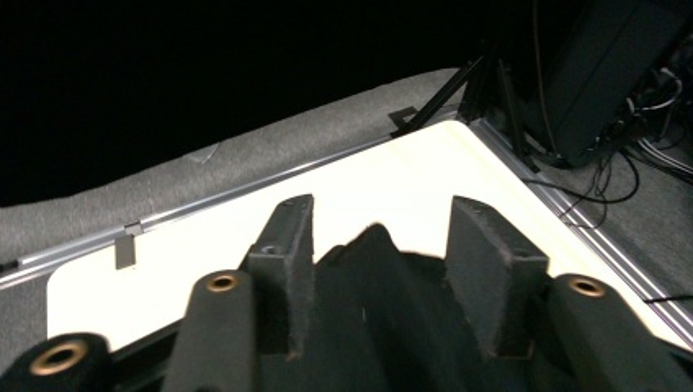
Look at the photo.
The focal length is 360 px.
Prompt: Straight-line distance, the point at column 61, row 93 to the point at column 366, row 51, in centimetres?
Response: 85.3 cm

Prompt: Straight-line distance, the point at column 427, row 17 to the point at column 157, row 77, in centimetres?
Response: 84.2 cm

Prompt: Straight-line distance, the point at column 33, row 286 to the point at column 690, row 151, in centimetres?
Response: 242.2 cm

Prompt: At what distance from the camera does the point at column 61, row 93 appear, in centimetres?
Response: 85.8 cm

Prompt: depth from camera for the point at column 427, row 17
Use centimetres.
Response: 115.9 cm

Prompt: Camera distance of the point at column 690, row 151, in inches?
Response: 55.7 in

